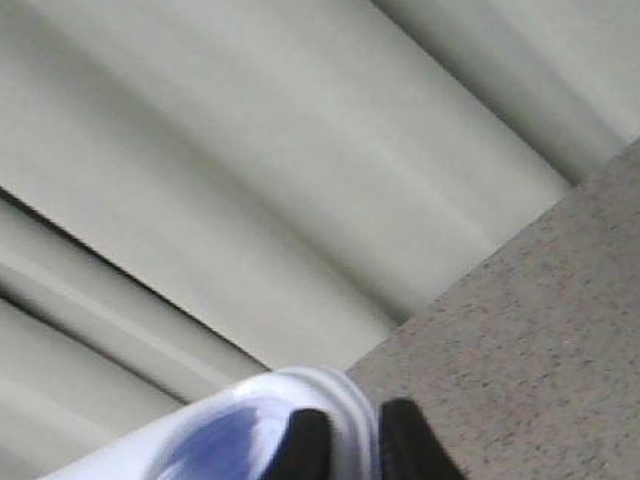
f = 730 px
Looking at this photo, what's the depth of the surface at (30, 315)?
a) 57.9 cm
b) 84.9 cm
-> a
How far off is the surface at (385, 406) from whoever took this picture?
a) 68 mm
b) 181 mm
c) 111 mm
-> c
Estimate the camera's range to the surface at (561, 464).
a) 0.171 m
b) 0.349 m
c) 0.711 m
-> b
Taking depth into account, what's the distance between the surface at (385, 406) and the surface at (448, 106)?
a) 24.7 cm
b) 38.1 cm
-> b
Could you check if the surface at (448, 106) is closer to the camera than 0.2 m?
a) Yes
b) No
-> b
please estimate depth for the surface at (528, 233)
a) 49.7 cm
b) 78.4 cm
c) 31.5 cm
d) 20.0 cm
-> a
